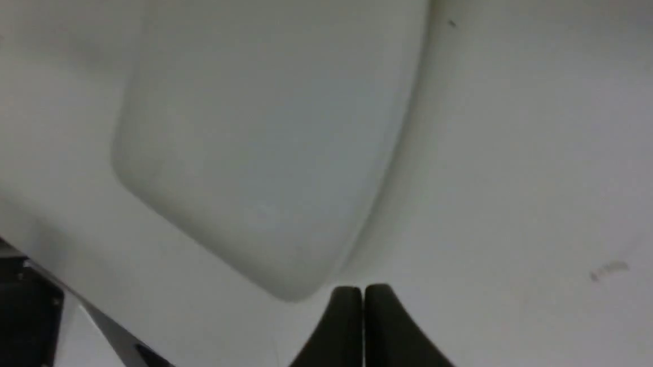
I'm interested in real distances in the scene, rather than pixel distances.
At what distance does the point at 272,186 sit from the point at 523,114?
16.7cm

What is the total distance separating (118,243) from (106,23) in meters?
0.20

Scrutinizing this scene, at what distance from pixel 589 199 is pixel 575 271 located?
3.4 cm

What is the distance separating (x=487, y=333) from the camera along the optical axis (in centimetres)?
25.9

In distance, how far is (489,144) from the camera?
26.1 cm

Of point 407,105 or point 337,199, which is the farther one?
point 337,199

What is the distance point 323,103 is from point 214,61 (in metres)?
0.11

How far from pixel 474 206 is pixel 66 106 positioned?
0.41m

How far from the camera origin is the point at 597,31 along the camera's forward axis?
0.770 ft

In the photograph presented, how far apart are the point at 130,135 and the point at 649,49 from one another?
1.239 feet

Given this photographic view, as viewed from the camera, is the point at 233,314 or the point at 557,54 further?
the point at 233,314

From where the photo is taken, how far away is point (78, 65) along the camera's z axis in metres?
0.49

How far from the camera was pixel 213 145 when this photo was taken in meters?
0.38

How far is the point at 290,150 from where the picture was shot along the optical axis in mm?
337

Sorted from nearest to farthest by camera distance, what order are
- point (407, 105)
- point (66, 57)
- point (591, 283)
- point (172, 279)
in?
point (591, 283) → point (407, 105) → point (172, 279) → point (66, 57)

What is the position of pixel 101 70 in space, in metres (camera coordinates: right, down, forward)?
(-0.201, -0.101, 0.468)

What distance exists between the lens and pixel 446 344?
27.1cm

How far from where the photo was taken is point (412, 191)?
28.6 centimetres

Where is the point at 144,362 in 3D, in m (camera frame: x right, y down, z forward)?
(-0.148, 0.146, 0.420)

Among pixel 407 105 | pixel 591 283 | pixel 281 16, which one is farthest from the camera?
pixel 281 16

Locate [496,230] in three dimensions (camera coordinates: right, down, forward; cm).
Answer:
(8.6, 2.4, 25.8)

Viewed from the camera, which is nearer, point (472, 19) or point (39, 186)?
point (472, 19)

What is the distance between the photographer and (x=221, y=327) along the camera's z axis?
36.9 centimetres
